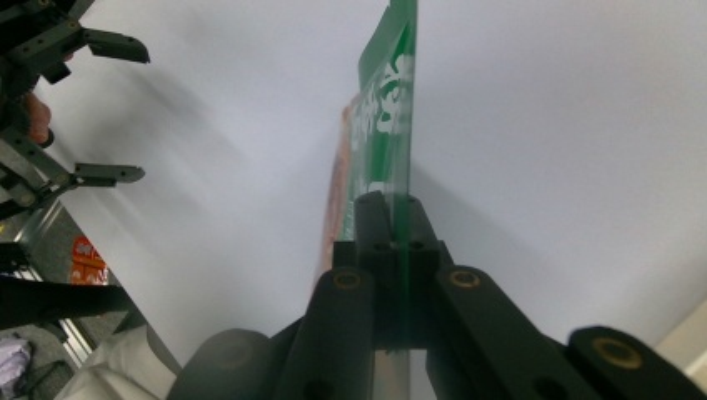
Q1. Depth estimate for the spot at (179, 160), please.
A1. Around 32.7 cm.

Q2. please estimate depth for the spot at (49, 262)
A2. 133.5 cm from the camera.

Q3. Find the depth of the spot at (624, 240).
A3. 22.2 cm or so.

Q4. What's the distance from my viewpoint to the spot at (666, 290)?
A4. Roughly 21.5 cm from the viewpoint.

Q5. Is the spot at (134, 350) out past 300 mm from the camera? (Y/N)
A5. Y

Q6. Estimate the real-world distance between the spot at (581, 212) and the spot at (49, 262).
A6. It comes to 170.1 cm.

